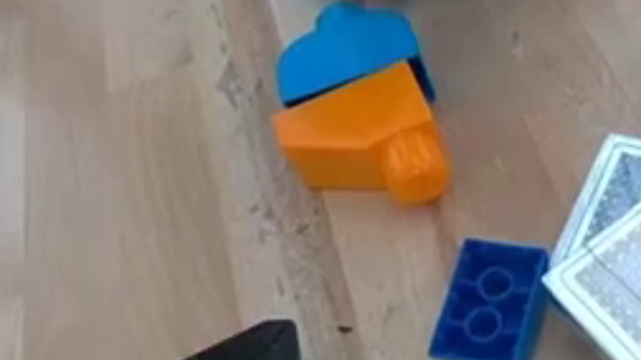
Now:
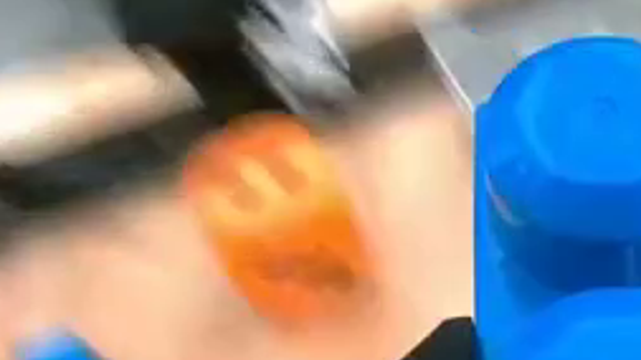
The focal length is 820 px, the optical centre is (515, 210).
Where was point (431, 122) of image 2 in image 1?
out of view
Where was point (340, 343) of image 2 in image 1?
out of view
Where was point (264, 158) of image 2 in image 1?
out of view
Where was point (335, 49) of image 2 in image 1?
out of view
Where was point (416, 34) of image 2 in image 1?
out of view
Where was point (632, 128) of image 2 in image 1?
out of view
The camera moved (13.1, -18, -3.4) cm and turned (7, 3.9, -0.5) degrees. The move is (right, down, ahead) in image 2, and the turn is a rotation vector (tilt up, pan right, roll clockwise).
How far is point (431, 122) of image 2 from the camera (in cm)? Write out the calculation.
Same point in image 1: out of view, so can't triangulate
Estimated depth ≈ 59.4 cm
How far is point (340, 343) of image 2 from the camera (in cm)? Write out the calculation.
Same point in image 1: out of view, so can't triangulate
Estimated depth ≈ 48.1 cm
